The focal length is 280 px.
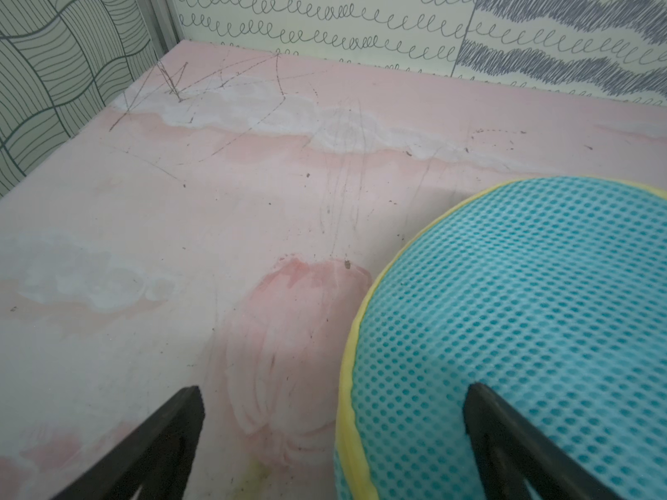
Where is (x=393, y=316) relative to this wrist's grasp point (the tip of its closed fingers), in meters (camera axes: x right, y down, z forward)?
(0.025, -0.022, 0.024)

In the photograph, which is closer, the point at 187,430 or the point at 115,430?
the point at 187,430

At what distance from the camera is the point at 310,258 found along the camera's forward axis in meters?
0.188

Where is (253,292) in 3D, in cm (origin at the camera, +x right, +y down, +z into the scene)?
(-4.9, 2.4, 17.3)

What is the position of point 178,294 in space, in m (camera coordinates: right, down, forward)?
(-0.093, 0.025, 0.170)

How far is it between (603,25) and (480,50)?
4.91 inches

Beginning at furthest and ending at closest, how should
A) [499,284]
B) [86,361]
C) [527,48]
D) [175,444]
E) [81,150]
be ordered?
[527,48] → [81,150] → [86,361] → [499,284] → [175,444]

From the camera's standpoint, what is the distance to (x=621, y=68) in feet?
1.110

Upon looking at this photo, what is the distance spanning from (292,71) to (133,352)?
313 millimetres

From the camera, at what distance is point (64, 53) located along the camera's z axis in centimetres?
27.6

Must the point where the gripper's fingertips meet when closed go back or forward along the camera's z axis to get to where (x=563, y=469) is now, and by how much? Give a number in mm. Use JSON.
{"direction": "back", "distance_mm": 34}

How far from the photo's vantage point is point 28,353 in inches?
5.83

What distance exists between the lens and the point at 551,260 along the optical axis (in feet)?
0.392

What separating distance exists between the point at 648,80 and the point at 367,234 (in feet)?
1.427

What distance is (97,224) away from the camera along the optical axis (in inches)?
7.67

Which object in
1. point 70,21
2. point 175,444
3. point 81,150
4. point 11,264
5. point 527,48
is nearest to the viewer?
point 175,444

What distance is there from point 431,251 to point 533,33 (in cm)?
36.2

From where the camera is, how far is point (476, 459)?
0.092 m

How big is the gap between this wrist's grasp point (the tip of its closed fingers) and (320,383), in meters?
0.054

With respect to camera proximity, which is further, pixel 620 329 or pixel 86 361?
pixel 86 361

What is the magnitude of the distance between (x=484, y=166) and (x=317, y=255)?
176 mm

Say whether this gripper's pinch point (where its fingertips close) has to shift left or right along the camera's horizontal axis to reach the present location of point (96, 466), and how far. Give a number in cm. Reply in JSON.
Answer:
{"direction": "left", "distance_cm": 5.4}

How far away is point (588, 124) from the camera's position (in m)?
0.300

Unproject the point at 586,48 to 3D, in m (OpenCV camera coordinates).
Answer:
(0.302, -0.225, 0.330)

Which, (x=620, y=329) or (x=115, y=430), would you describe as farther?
(x=115, y=430)

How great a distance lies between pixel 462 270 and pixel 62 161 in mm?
305

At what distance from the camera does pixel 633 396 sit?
86 millimetres
